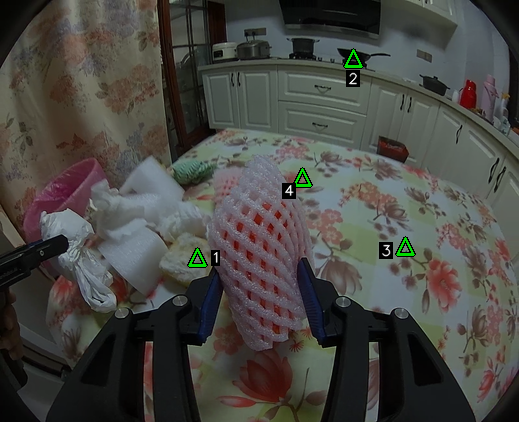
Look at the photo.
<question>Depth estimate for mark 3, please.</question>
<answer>0.218 m.</answer>
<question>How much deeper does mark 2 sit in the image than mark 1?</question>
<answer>0.938 m.</answer>
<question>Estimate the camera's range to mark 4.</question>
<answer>0.336 m.</answer>
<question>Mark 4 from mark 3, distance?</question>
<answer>0.203 m.</answer>
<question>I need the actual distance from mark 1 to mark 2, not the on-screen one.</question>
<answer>1.821 m.</answer>
